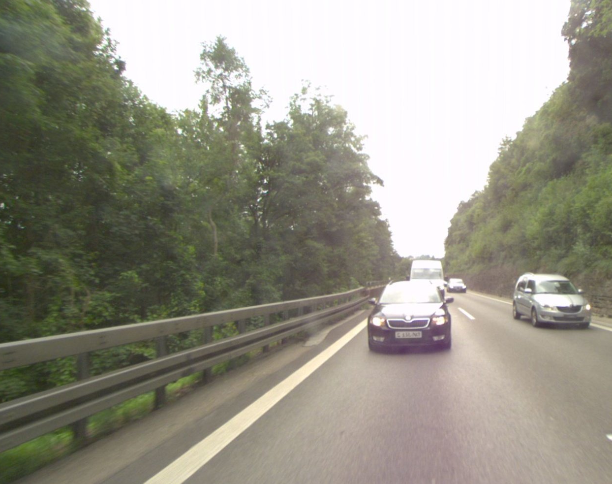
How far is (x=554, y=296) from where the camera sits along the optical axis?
12.9 metres

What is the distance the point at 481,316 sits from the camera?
52.2ft

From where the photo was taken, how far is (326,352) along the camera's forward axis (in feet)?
33.5

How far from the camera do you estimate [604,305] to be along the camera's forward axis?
1379 centimetres

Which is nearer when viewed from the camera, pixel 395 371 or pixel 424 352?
pixel 395 371

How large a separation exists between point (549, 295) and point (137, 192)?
14765 mm

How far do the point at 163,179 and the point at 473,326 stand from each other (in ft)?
33.9

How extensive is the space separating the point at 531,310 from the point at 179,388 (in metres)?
11.2

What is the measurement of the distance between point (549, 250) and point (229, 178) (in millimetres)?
16436

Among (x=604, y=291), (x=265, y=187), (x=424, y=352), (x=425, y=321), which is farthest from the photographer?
(x=265, y=187)

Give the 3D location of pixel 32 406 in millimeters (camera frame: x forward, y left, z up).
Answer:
(10768, 5356, -3455)

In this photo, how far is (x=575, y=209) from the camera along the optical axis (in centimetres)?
1831

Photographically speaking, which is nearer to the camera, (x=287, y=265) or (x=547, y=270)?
(x=547, y=270)

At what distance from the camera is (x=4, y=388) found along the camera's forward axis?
401cm

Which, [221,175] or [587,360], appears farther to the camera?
[221,175]

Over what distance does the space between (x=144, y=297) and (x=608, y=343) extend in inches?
536

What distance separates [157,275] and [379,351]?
8.55 m

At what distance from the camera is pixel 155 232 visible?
14637 mm

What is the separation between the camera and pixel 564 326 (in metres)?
12.0

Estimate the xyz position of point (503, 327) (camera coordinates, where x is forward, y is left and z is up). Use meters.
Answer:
(12.36, -5.98, -2.54)

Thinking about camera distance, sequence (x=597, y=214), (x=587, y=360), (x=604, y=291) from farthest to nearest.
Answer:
(x=597, y=214) → (x=604, y=291) → (x=587, y=360)

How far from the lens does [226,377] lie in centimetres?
828

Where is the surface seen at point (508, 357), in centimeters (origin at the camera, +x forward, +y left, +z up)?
(791, -395, -224)
